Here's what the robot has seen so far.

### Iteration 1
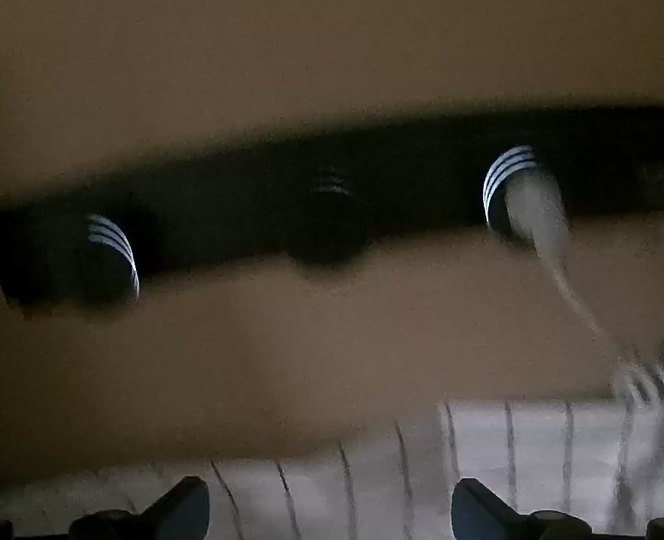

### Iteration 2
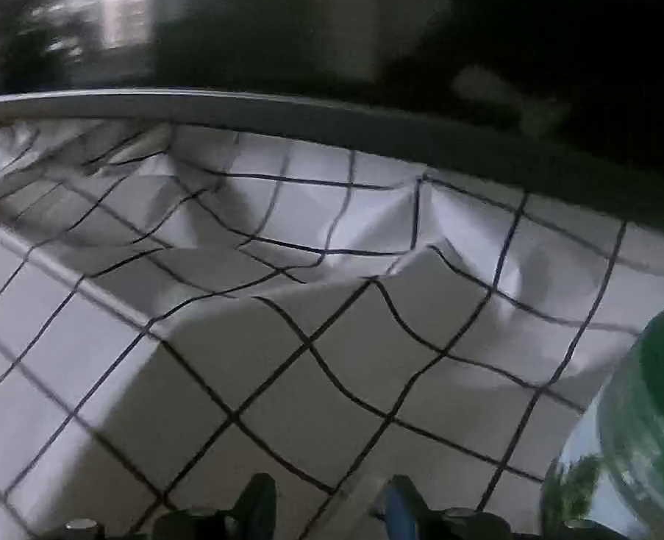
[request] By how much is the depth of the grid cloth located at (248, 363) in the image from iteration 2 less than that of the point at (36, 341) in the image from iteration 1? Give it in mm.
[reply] 170 mm
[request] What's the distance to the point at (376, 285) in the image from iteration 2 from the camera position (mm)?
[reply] about 227 mm
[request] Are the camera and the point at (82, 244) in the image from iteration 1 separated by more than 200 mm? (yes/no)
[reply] yes
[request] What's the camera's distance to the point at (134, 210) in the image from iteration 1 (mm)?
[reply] about 331 mm
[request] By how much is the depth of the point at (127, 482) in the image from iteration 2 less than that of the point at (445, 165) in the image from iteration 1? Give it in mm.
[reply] 166 mm
